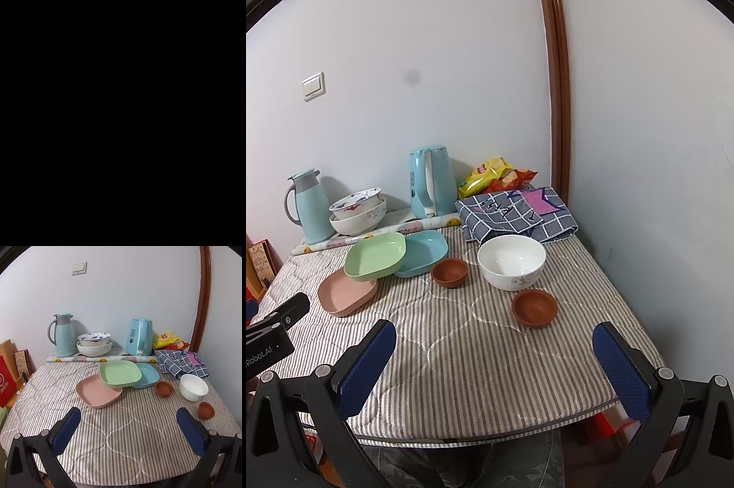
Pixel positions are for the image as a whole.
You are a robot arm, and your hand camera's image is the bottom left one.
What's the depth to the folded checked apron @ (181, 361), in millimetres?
Its depth is about 540 millimetres.
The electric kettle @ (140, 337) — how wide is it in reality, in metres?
0.132 metres
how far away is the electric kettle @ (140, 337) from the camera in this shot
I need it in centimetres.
49.8 centimetres, roughly.
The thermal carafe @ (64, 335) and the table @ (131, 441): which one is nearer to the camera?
The table, it seems.
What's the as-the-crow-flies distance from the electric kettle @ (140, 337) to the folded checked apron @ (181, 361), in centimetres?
Looks like 24.2 centimetres.
